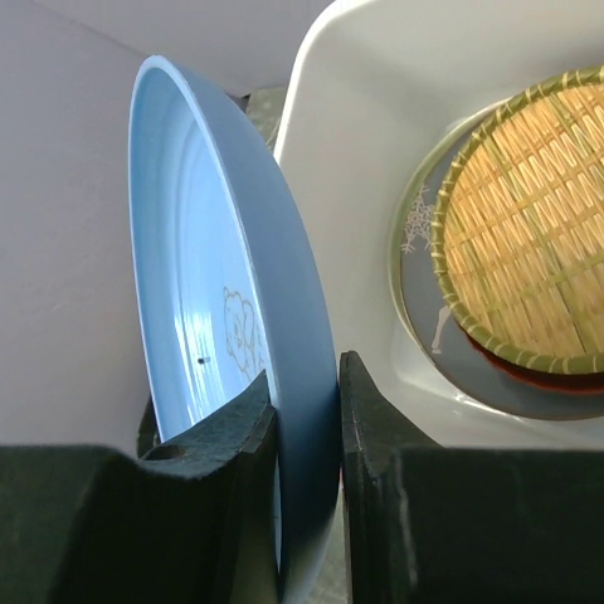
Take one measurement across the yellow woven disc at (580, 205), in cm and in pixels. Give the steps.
Physical span: about 17.5 cm
Edges: (580, 71), (580, 373)
Span in the image = 373 - 71 = 302 px
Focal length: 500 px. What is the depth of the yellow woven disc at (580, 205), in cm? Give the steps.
Depth = focal length * physical span / span in the image = 500 * 17.5 / 302 = 29.0 cm
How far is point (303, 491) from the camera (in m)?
0.10
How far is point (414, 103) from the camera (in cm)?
39.5
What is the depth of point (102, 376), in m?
0.77
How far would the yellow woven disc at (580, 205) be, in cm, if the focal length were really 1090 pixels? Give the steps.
Depth = focal length * physical span / span in the image = 1090 * 17.5 / 302 = 63.2 cm
